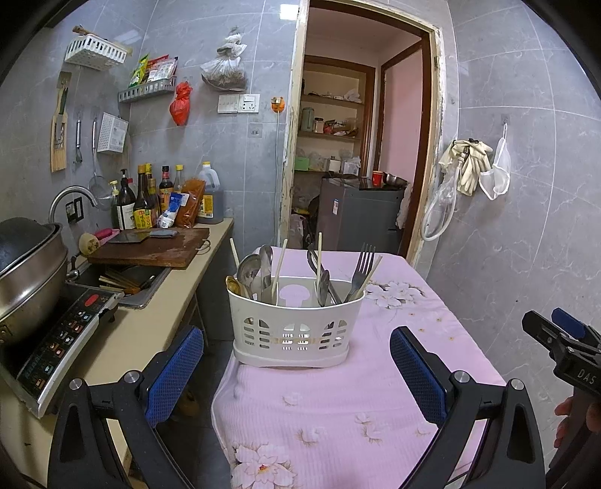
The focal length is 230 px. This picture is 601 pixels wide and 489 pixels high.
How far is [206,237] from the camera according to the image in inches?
28.21

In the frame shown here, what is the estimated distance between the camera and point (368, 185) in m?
1.437

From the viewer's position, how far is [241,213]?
3.165ft

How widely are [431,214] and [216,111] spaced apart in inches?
43.56

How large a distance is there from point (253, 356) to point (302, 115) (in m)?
2.170

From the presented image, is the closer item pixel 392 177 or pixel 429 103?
pixel 429 103

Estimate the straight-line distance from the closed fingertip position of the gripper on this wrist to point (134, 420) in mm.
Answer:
100

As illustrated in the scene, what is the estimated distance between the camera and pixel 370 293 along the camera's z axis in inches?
21.22

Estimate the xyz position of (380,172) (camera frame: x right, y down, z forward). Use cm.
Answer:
(56.6, -60.4, 141.1)

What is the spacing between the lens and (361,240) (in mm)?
1472

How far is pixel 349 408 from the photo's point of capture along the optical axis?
264 millimetres

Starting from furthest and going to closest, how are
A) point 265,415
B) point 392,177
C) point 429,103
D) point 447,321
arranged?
1. point 392,177
2. point 429,103
3. point 447,321
4. point 265,415

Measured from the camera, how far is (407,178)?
55.98 inches

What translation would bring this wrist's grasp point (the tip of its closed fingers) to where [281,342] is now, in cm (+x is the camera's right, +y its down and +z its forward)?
(-2.1, 7.5, 17.4)

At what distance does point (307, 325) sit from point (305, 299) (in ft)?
0.245

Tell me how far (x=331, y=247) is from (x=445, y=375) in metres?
1.537

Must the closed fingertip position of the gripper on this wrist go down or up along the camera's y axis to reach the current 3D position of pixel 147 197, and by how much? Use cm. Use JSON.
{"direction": "up", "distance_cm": 28.0}

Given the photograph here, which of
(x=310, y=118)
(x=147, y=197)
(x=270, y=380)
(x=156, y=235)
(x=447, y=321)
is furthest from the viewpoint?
(x=310, y=118)

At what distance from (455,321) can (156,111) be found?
1291 mm

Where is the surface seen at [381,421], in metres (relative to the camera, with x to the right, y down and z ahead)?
(0.113, 0.212, 0.242)

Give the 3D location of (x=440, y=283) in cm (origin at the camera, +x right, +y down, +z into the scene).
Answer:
(76.4, 11.1, 105.6)

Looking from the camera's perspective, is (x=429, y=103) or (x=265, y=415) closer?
(x=265, y=415)

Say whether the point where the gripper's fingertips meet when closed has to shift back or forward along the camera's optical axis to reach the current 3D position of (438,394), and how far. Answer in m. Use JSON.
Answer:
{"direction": "back", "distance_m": 0.071}

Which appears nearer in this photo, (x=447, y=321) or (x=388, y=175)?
(x=447, y=321)

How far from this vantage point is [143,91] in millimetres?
576

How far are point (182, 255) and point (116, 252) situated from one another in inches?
9.51

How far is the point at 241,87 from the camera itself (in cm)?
70.1
